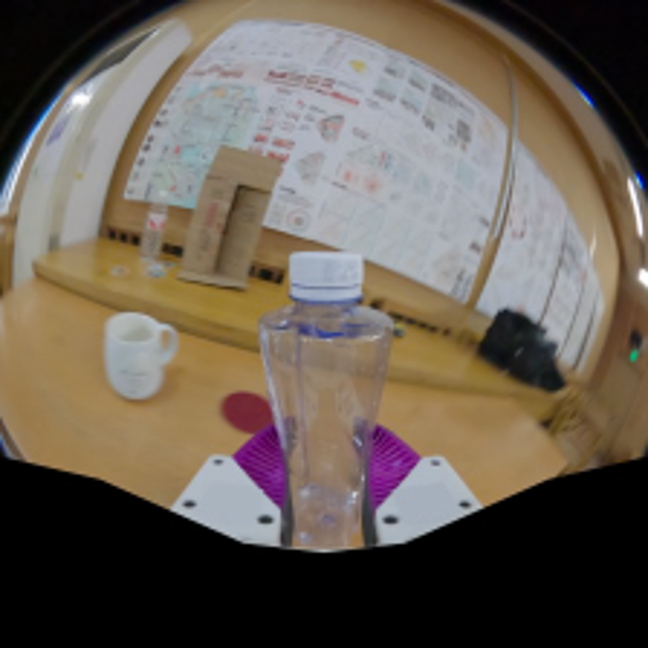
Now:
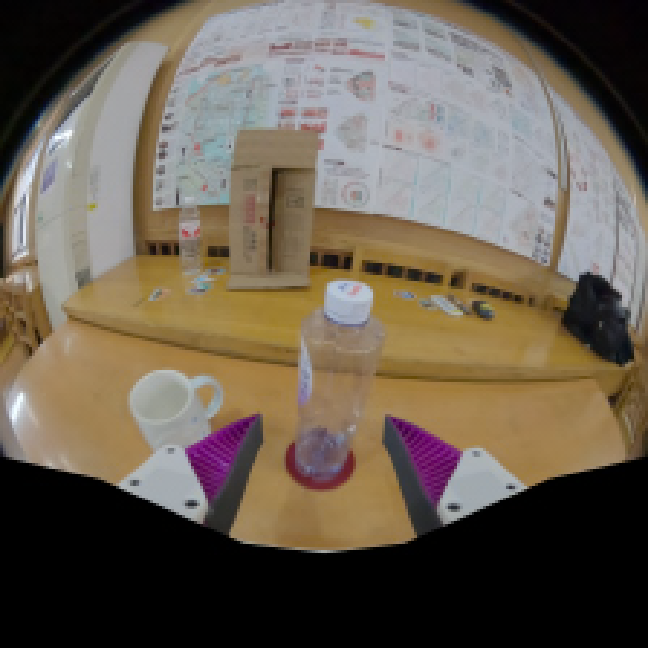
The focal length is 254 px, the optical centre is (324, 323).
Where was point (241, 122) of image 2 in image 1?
[221, 137]
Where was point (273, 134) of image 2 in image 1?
[245, 155]
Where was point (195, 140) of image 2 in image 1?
[178, 142]
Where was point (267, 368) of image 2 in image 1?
[206, 343]
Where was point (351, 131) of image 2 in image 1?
[308, 166]
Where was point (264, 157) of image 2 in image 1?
[234, 173]
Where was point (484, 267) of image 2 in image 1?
[402, 298]
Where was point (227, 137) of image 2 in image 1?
[205, 147]
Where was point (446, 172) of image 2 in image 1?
[381, 212]
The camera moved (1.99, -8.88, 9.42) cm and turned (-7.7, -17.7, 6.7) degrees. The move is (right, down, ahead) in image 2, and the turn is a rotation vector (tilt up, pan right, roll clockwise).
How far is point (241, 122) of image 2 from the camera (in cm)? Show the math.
Match in image 1: (221, 137)
Lens distortion: too large to triangulate
Depth ≈ 60.9 cm
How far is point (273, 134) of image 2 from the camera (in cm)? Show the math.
Match in image 1: (245, 155)
Lens distortion: too large to triangulate
Depth ≈ 48.7 cm
